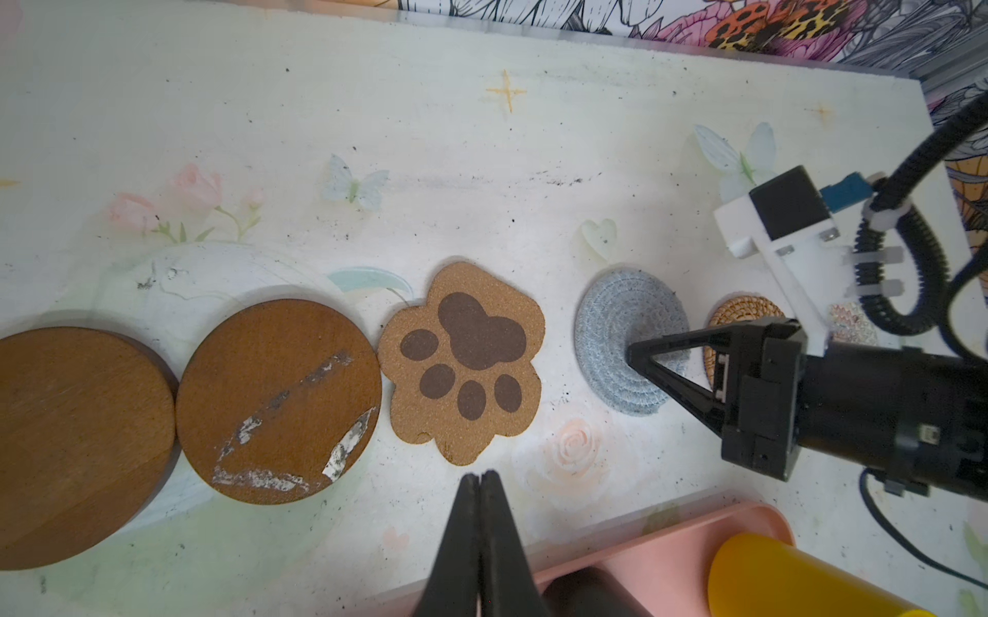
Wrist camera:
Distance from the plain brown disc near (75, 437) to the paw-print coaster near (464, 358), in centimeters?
20.8 centimeters.
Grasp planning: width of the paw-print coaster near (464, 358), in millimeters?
116 millimeters.
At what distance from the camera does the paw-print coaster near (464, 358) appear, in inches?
9.4 inches.
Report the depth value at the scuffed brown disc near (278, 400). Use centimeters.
20.3 centimeters.
